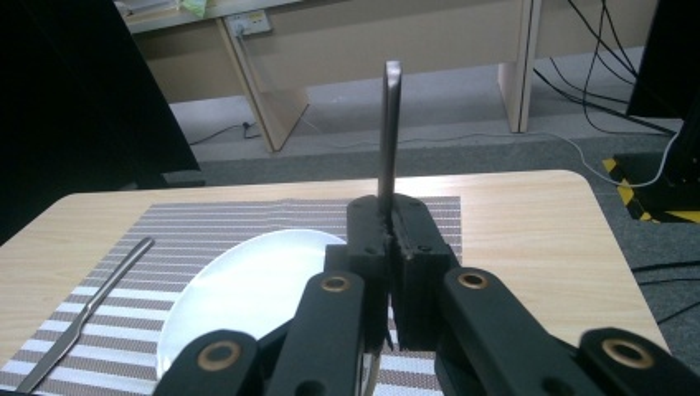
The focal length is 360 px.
As seen in the photo, which lies farther from the camera: the surface at column 453, row 221 or the surface at column 18, row 279?
Answer:
The surface at column 18, row 279.
How distant is the surface at column 542, row 20 from the surface at column 18, row 279 (centimetres)?
Answer:
~160.2 cm.
Looking at this photo, what's the depth of the surface at column 497, row 347 (centimetres)?
Answer:
~5.3 cm.
Calculate the distance from the surface at column 354, row 30 to the surface at column 215, row 56. I need it in centimetres.
Answer:
~63.6 cm.
Which is closer to the camera if you compare the surface at column 354, row 30 and the surface at column 501, row 243?
Answer:
The surface at column 501, row 243.
What distance is the surface at column 542, row 20 from the camera at (centimetres)?
Answer:
~130.2 cm.
